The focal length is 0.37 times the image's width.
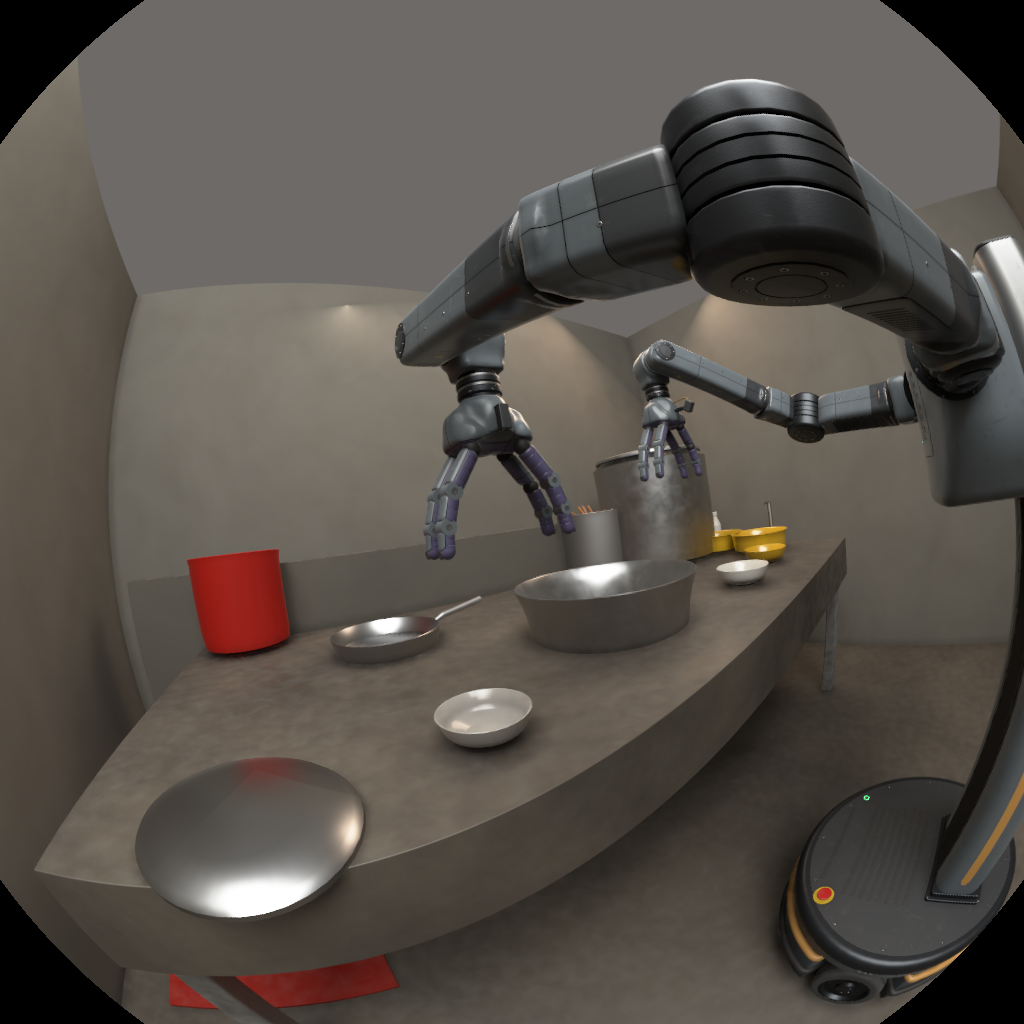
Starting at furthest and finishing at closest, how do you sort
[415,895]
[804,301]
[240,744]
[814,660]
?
[814,660], [240,744], [415,895], [804,301]

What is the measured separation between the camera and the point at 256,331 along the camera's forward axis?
1.49 metres

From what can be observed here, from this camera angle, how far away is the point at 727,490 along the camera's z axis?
95.01 inches

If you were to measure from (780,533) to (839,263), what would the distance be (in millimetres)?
1701

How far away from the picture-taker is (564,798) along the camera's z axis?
0.35m

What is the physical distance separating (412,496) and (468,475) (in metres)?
1.52

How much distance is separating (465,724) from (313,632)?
3.241 ft

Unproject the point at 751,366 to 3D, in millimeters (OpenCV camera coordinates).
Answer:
(1634, -993, 2105)

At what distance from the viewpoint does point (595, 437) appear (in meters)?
2.61

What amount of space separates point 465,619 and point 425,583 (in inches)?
13.33

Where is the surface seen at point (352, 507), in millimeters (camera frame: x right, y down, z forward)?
(-765, -22, 1713)

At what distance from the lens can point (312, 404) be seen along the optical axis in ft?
5.38

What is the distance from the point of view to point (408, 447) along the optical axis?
74.54 inches

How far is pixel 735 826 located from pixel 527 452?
1.33 metres

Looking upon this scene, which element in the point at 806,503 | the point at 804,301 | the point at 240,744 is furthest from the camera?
the point at 806,503

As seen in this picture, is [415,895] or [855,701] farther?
[855,701]

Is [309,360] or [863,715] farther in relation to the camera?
[309,360]

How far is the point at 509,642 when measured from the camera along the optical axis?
93.2 centimetres

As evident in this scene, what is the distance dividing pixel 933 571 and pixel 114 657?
4.09 metres

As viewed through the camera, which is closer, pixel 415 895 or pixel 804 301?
pixel 804 301

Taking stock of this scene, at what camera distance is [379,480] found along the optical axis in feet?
5.90

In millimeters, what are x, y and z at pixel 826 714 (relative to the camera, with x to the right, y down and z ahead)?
(1436, 925, 1135)

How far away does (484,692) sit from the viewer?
1.807 feet
